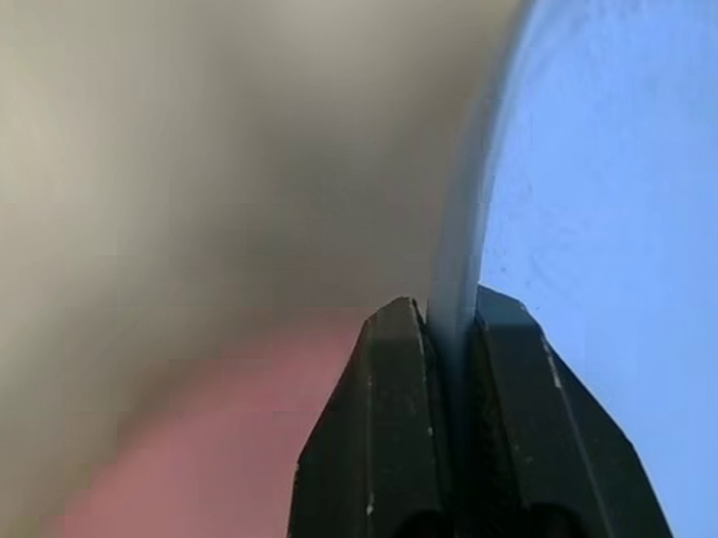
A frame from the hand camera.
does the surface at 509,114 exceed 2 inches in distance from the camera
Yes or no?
Yes.
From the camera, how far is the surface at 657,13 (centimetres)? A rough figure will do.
14 centimetres.
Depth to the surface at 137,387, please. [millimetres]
162 millimetres.
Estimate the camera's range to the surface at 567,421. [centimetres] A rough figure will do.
7 centimetres.
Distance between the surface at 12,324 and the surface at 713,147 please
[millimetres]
173 millimetres.
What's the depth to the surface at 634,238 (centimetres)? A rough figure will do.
14 centimetres.
